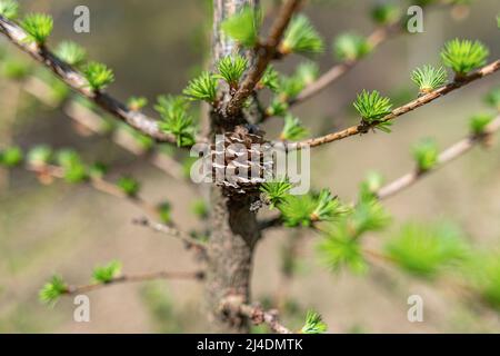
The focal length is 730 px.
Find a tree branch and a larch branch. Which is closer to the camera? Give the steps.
Tree branch: at (136, 280), depth ≈ 36.2 cm
Larch branch: at (99, 127), depth ≈ 41.6 cm
Depths: 36.2 < 41.6
Closer: tree branch
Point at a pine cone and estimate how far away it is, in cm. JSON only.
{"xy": [240, 159], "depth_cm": 28.4}
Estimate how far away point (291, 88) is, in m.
0.322
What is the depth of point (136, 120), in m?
0.310
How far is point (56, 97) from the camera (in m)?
0.409
